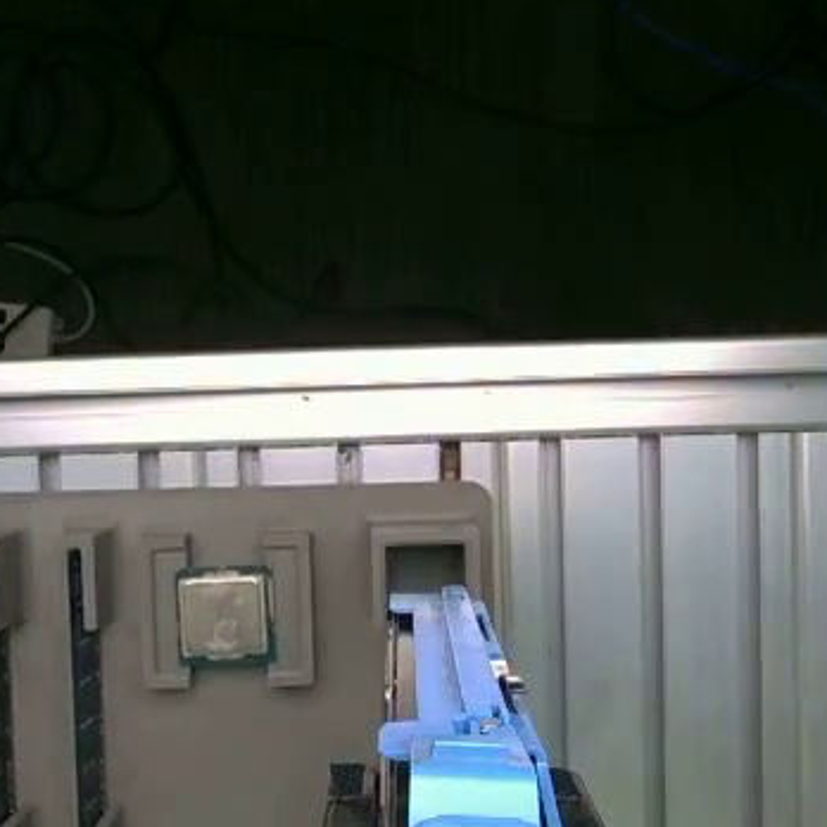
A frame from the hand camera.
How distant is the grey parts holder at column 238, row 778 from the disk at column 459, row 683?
Approx. 222 mm.
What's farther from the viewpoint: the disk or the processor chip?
The processor chip.
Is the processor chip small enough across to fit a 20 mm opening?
Nope.
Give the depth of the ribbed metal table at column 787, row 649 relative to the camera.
Approx. 377 mm.
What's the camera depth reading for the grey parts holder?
Approx. 365 mm.
